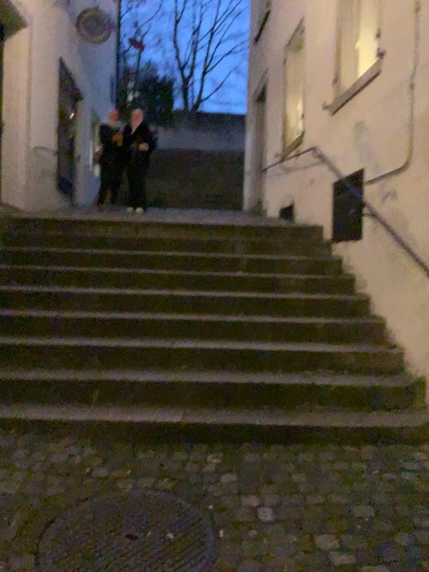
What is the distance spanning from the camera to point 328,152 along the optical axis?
4.95 metres

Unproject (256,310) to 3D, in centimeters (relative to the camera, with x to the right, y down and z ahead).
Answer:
(36, 26, 400)

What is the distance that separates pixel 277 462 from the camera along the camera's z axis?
2.59 m

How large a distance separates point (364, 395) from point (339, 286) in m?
1.40

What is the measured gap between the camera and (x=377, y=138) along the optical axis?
3.77 m

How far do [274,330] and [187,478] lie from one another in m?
1.55

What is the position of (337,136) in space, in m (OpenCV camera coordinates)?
(1.23, -1.42, 4.72)

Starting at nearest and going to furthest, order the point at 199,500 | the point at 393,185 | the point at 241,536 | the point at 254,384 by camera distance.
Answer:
the point at 241,536 < the point at 199,500 < the point at 254,384 < the point at 393,185

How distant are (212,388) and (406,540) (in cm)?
159

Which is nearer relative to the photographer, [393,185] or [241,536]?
[241,536]

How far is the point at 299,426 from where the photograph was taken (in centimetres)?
293

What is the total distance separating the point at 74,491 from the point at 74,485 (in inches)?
2.2

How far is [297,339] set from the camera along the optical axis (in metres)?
3.70

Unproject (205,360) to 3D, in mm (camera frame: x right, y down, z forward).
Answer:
(-60, 593, 3533)

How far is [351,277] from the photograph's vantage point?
4.28 m

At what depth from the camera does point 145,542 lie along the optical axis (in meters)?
1.95

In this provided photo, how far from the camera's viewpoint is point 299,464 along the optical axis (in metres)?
2.56

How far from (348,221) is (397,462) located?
235cm

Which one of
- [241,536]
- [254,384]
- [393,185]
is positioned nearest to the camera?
[241,536]

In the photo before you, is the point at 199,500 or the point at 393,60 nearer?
the point at 199,500

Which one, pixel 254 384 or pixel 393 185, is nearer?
pixel 254 384

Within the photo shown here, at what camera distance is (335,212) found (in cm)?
469

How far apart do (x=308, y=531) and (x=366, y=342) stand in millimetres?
1958
